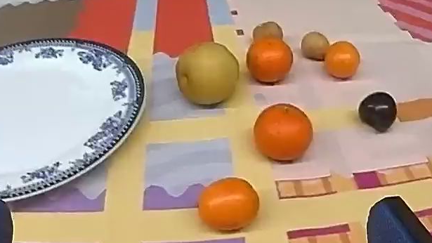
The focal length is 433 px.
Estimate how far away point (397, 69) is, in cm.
37.3
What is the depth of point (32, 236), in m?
0.240
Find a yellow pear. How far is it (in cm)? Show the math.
Location: (207, 72)
Edges: (176, 83), (239, 67)
Span in the image = √((239 - 176)² + (83 - 67)²) = 65 px
Physical span ≈ 5.0 cm
Depth = focal length · physical span / span in the image = 433 · 5.0 / 65 = 33.3 cm
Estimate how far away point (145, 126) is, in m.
0.326
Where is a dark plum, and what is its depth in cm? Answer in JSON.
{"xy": [378, 111], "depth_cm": 29.6}
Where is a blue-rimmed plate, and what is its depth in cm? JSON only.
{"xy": [26, 118], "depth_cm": 33.3}
